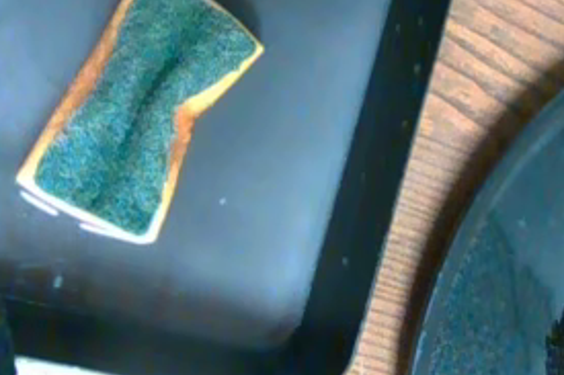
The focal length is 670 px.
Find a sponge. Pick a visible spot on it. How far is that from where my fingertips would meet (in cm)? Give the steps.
Where the fingertips would meet: at (277, 335), depth ≈ 9.5 cm
Sponge: at (175, 54), depth ≈ 23.8 cm
Ahead = object depth − fingertip depth = 23.8 − 9.5 = 14.3 cm
Right of the fingertips ≈ -3.8 cm
Down from the fingertips ≈ -5.0 cm
Straight-line distance = √(ahead² + right² + down²) = √(14.3² + (-3.8)² + (-5.0)²) = 15.6 cm
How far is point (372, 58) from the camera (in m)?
0.29
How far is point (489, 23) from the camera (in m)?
0.31
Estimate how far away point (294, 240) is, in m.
0.28
